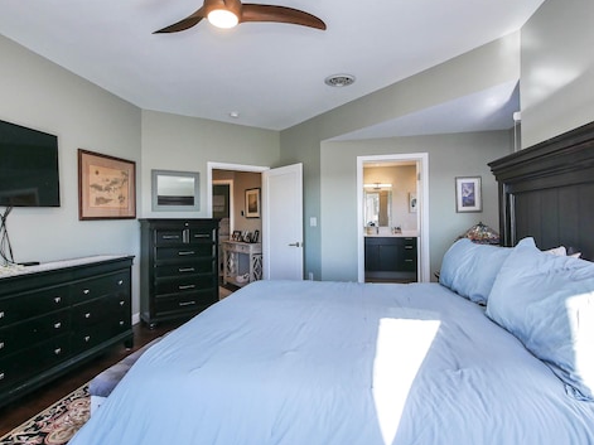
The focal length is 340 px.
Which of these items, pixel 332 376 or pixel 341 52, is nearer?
pixel 332 376

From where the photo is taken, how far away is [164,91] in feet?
11.4

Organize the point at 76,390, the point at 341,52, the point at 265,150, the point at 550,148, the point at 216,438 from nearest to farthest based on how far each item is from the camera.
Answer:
the point at 216,438, the point at 550,148, the point at 76,390, the point at 341,52, the point at 265,150

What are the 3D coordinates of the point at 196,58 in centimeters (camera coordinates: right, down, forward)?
(-86, -139, 281)

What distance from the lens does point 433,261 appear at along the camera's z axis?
411cm

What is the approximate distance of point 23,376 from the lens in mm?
2101

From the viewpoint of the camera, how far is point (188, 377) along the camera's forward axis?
3.52 ft

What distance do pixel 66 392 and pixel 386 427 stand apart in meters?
2.42

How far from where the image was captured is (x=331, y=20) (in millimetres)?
2342

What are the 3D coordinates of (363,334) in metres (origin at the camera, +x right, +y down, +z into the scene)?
(0.27, 0.46, 1.39)

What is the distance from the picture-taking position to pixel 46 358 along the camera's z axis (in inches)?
89.2

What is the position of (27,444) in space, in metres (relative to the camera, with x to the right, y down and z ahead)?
(-1.46, 1.20, 1.75)

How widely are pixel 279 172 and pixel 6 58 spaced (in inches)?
120

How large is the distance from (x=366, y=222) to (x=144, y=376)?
22.5ft

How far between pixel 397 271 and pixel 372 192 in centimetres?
187

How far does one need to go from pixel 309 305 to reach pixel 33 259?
2.33 meters

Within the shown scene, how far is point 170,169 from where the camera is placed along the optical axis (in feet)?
13.7

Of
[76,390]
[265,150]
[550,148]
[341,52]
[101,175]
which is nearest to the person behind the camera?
[550,148]

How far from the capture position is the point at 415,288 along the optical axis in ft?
7.61

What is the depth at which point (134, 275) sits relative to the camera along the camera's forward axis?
12.5 ft

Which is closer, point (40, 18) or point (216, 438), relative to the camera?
point (216, 438)

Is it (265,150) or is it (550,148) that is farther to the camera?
(265,150)

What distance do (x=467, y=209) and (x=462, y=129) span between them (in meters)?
0.93
